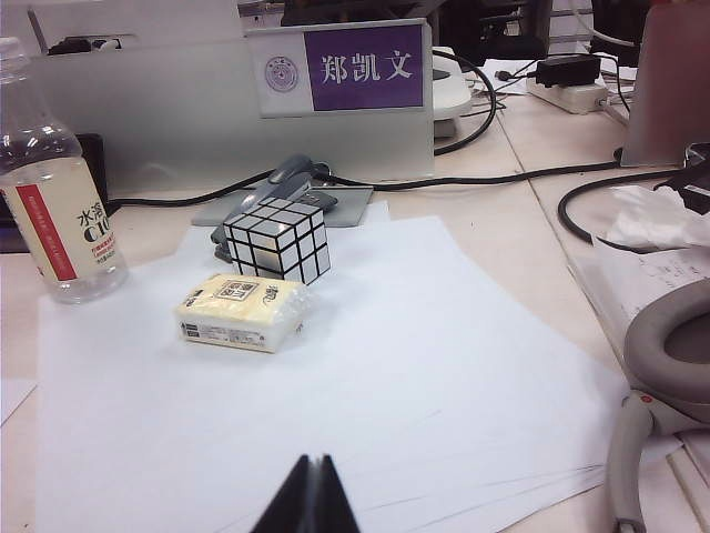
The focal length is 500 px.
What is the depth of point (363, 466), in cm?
26.5
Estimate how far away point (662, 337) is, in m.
0.281
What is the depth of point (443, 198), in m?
0.543
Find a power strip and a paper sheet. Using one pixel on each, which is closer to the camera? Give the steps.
Power strip: at (582, 99), depth ≈ 74.4 cm
Paper sheet: at (211, 422), depth ≈ 30.0 cm
Comparison: 30.0 < 74.4
Closer to the camera: paper sheet
